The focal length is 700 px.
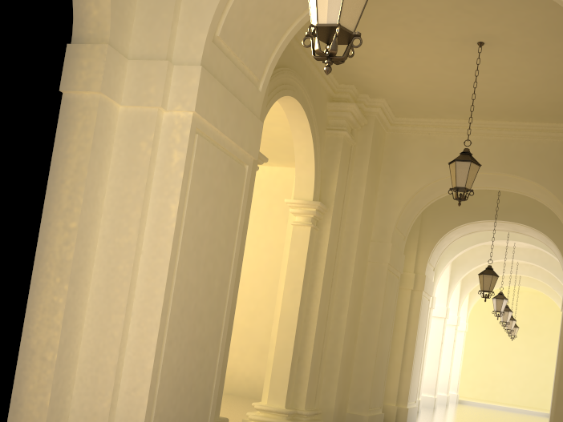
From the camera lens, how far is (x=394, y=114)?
14628mm

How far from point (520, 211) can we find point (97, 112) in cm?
1394

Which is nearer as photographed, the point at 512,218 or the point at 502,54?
the point at 502,54

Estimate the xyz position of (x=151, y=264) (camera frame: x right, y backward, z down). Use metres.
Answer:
(-1.16, -6.42, 0.49)

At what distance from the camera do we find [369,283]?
14.4 metres

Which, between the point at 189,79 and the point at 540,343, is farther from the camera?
the point at 540,343

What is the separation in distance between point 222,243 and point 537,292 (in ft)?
112

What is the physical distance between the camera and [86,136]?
21.2ft

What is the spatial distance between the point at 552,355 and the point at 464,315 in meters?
7.14

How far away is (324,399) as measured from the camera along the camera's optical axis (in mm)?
13132

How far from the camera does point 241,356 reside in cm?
1980

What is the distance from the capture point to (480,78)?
1222cm

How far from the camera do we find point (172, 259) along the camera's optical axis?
6411mm

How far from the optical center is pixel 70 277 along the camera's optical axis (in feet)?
20.4

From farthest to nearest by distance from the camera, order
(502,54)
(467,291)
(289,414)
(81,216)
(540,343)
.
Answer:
1. (540,343)
2. (467,291)
3. (289,414)
4. (502,54)
5. (81,216)

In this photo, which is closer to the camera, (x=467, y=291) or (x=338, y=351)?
(x=338, y=351)

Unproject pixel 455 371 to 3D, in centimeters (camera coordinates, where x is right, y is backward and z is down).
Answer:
(855, -3351, 786)

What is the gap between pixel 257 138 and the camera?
7.86 meters

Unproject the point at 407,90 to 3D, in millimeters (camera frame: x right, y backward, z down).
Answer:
(2344, -13286, -2217)

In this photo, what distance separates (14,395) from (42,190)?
5.96 ft

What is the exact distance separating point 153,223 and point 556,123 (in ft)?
32.1

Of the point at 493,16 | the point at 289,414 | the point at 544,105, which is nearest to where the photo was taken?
the point at 493,16

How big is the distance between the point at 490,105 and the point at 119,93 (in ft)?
28.1
